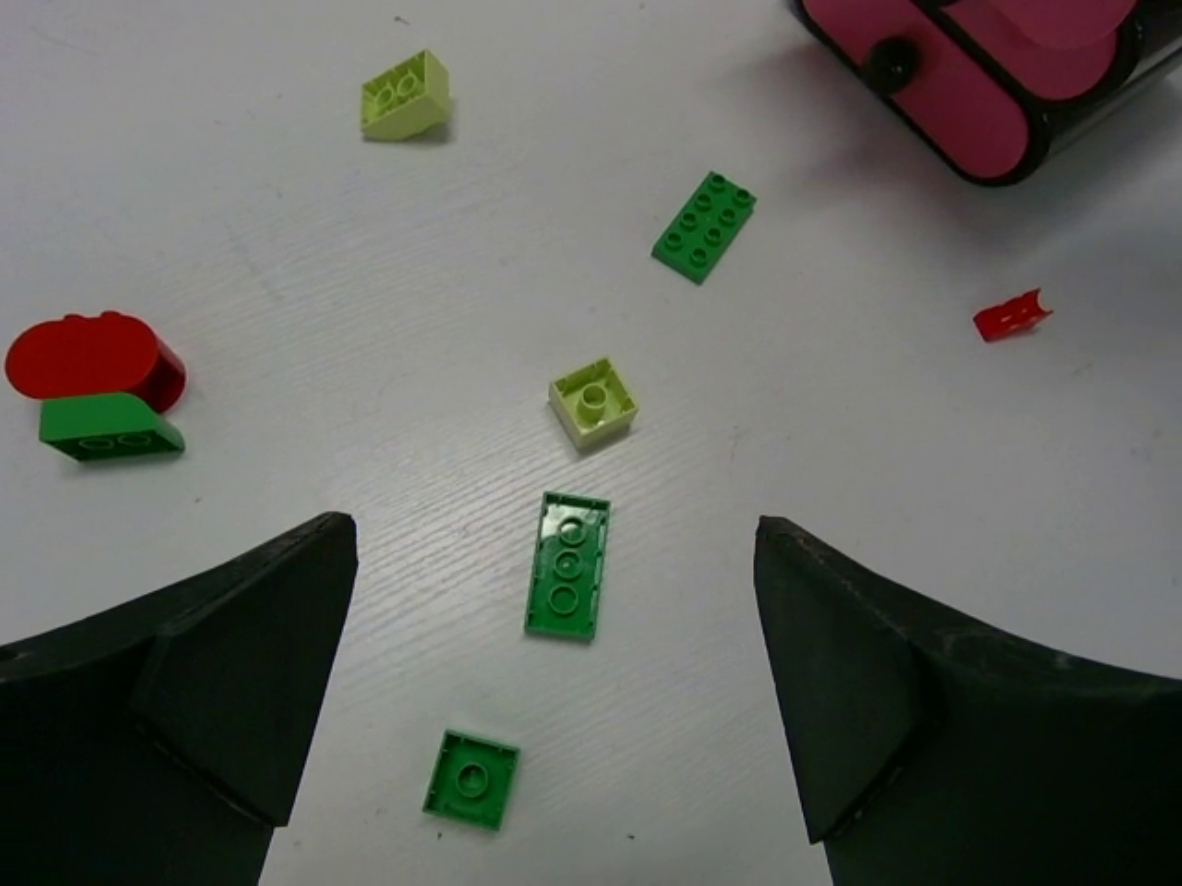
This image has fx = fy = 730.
gripper aperture needed for the green brick near <721, 207>? Reply in plain English.
It measures about 3.2 cm.

What is the depth value of the red round brick near <76, 355>? Reply in plain English.
The red round brick near <76, 355> sits about 31.8 cm away.

width check, the small green square near <473, 766> vs 1 cm: is it wider
Yes

Could you work out the distance between the red round brick near <76, 355> and the green brick near <721, 207>? Reply in plain English.
approx 32.8 cm

